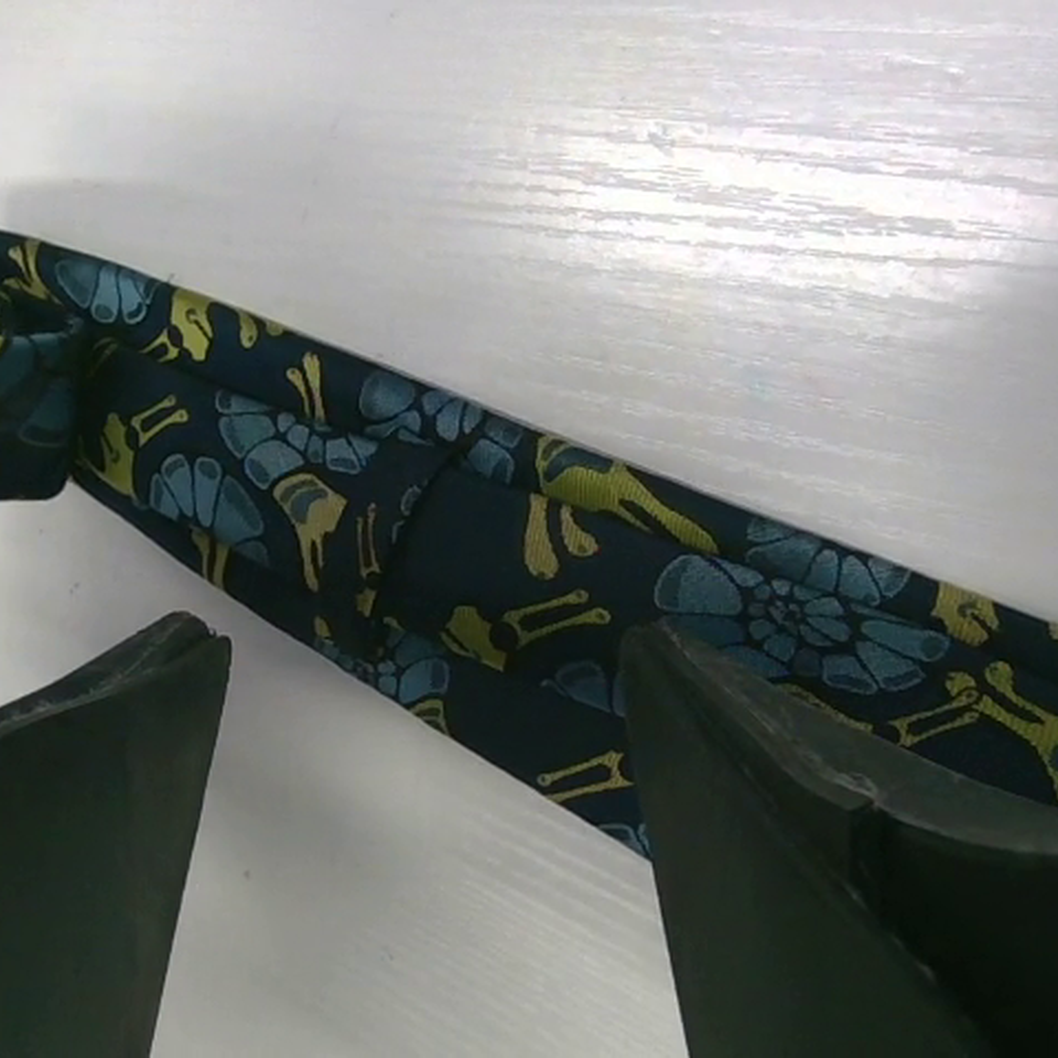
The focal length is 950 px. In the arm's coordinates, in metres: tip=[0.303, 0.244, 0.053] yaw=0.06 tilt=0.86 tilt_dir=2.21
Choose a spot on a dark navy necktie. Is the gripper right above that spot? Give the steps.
Dark navy necktie: at (439, 541)
Going straight down, the gripper lands at: (511, 598)
Offset right in the picture: about -0.016 m
Offset up in the picture: about 0.009 m
Picture right, in the arm's axes = (cos(yaw), sin(yaw)) = (cos(0.06), sin(0.06)) = (0.998, 0.060)
Picture up, in the arm's axes = (-sin(yaw), cos(yaw)) = (-0.060, 0.998)
Move = offset right * picture right + offset up * picture up = -0.016 * (0.998, 0.060) + 0.009 * (-0.060, 0.998) = (-0.017, 0.008) m
New position = tip + move = (0.303, 0.244) + (-0.017, 0.008) = (0.286, 0.252) m
Distance to move = sqrt((-0.017)^2 + 0.008^2) = 0.019 m
Lined up (within 0.02 m)? 0.019 < 0.02, so yes
